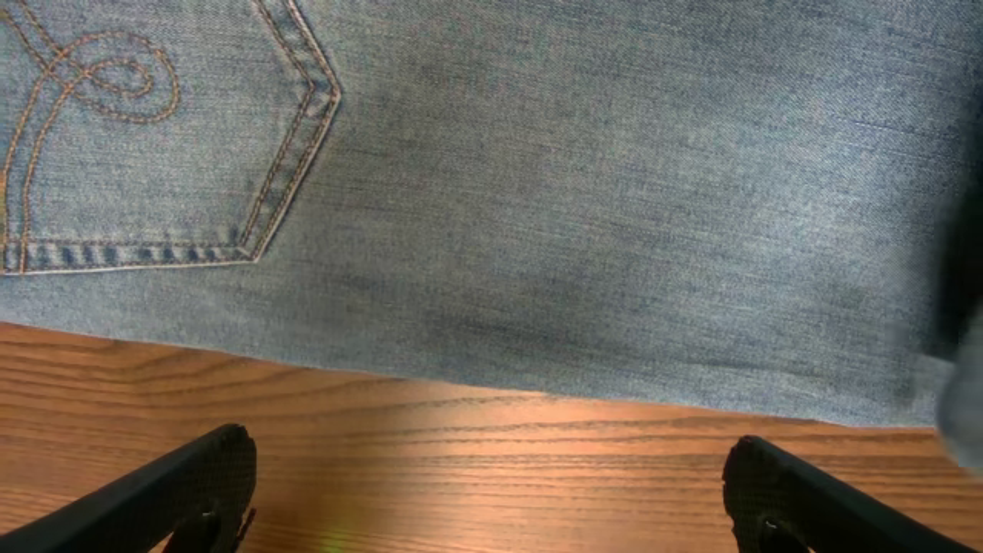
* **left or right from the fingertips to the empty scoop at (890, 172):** Not in the image.
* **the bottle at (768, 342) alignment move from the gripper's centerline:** Bottle not found.
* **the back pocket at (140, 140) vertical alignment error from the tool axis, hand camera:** 42 millimeters up.
